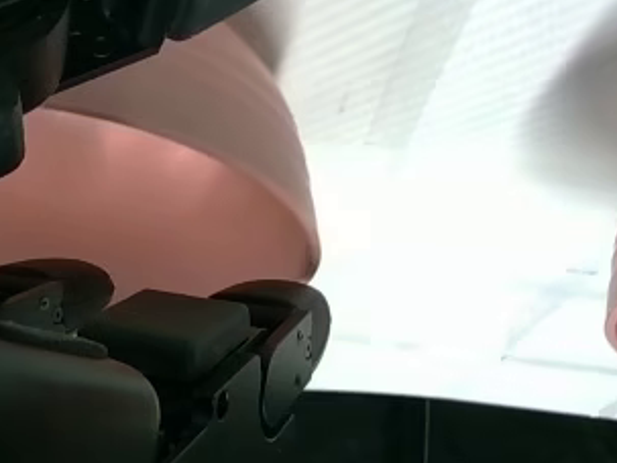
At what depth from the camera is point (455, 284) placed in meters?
0.369

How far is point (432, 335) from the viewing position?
43.5 centimetres

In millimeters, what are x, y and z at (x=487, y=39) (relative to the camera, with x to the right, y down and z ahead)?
(46, -50, 215)

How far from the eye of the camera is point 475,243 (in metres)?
0.329

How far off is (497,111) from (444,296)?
0.504 feet

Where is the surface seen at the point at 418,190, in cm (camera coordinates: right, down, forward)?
(3.7, -1.5, 28.9)

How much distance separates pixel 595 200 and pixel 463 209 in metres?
0.043

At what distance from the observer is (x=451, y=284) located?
0.370 metres

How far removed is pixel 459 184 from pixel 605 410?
0.317m

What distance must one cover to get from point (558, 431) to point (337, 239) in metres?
0.580

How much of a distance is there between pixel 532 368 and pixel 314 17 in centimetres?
32.3

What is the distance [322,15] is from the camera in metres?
0.207

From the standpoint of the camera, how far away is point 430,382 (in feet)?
1.697

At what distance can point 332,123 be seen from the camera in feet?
0.826

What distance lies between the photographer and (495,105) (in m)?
0.241

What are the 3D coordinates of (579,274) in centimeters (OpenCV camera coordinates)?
(10.9, 1.7, 35.2)

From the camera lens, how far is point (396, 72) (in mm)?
227
